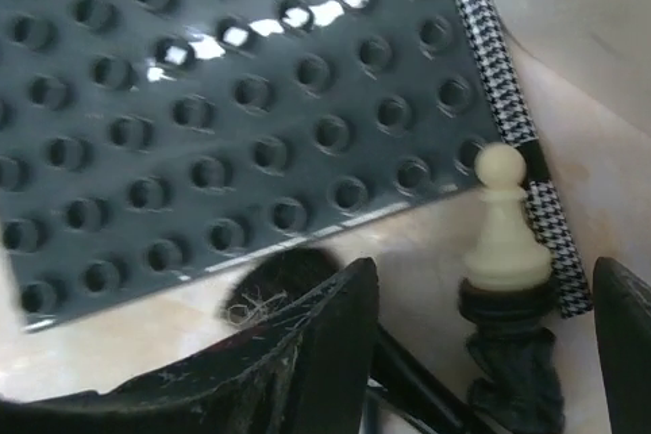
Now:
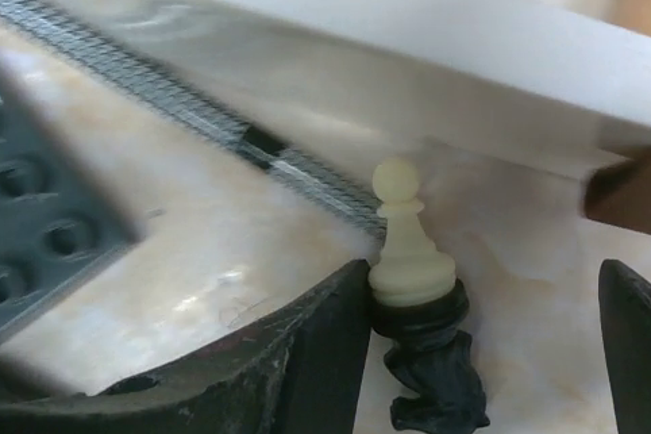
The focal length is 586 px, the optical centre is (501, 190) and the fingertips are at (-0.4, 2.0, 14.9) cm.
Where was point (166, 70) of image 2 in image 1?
[506, 44]
